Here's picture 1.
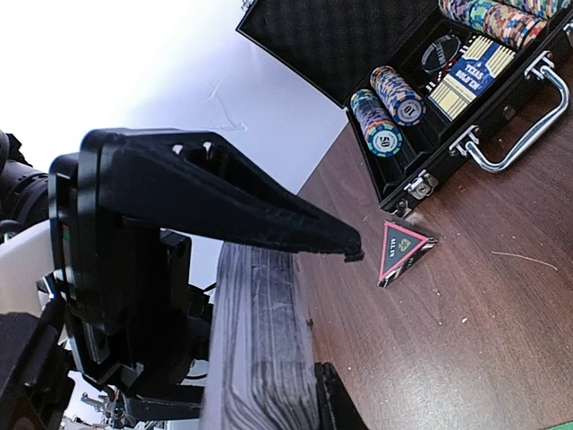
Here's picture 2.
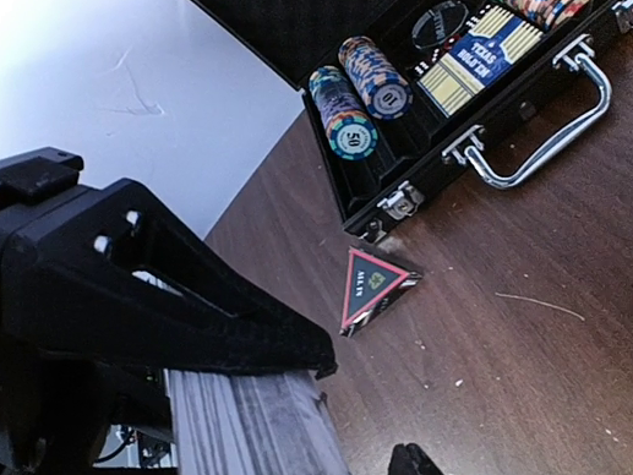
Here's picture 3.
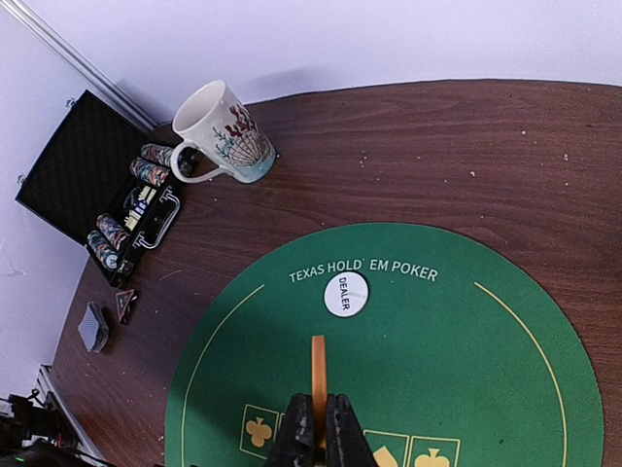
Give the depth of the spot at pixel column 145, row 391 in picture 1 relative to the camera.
10.4 cm

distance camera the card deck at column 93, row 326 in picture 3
48.8 cm

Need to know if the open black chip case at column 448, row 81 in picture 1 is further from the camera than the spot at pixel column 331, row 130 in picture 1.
no

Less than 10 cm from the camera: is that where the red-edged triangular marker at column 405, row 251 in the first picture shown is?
no

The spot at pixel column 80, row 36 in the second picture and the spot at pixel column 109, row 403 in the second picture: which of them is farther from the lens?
the spot at pixel column 80, row 36 in the second picture

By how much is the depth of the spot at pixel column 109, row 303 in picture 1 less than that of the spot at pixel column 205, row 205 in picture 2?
49.6 cm

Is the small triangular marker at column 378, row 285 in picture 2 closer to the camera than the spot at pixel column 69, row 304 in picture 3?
yes

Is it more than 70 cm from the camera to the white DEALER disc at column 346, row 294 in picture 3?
no

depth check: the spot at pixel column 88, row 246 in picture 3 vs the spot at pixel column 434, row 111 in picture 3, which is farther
the spot at pixel column 88, row 246 in picture 3

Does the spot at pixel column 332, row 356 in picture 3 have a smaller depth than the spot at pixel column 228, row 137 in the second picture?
yes

